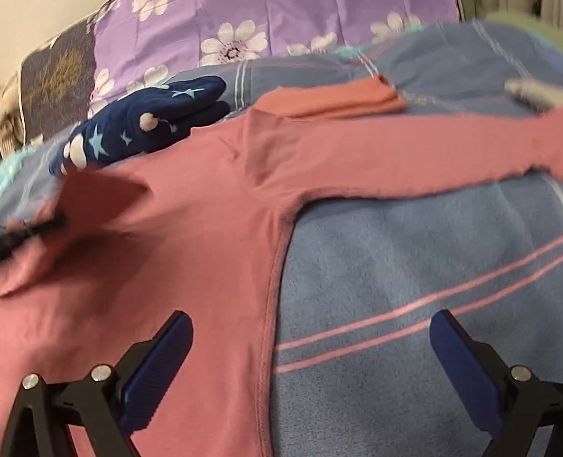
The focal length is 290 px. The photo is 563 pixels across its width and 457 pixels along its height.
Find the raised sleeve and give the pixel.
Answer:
(101, 198)

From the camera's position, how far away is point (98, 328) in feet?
0.633

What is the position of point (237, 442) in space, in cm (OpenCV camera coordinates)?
(-2.7, 11.6, 12.6)

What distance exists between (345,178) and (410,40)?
0.571 metres

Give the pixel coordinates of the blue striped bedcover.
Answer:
[475,270]

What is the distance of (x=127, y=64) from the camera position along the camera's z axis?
860mm

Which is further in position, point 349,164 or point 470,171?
point 349,164

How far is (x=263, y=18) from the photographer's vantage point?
804mm

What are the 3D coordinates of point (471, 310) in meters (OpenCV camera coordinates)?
(0.111, 0.049, 0.141)

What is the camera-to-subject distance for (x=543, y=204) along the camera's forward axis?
0.155 metres

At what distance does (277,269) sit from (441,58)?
23.28 inches

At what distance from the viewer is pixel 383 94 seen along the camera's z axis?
30.0 centimetres

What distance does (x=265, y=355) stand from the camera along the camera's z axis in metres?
0.160

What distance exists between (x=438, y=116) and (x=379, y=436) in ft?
0.971

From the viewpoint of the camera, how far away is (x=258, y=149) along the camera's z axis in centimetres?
27.5

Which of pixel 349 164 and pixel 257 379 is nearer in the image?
pixel 257 379

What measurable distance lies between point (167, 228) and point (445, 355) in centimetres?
23.2

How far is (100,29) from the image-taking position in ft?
2.691

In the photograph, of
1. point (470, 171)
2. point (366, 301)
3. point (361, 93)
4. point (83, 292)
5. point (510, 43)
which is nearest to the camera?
point (366, 301)
